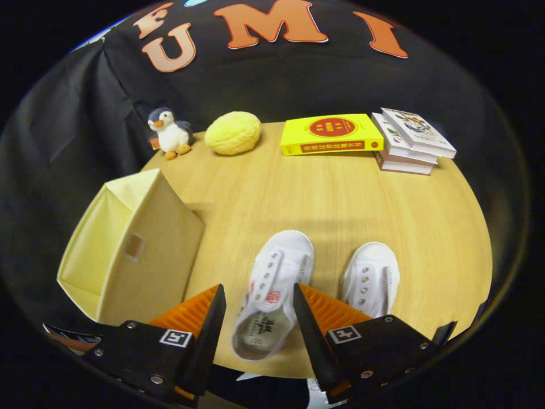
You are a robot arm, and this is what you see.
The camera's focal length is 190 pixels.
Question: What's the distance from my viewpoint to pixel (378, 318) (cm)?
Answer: around 6.9 centimetres

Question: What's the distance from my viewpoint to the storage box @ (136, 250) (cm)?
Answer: around 17.7 centimetres

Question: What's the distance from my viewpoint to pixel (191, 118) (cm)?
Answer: around 73.8 centimetres

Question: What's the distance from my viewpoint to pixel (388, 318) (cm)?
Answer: around 6.7 centimetres

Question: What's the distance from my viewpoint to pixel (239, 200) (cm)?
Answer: around 40.1 centimetres

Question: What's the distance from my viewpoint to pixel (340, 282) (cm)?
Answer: around 25.1 centimetres

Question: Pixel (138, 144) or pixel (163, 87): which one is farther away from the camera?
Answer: pixel (138, 144)

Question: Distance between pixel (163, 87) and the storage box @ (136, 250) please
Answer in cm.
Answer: around 87.9 centimetres

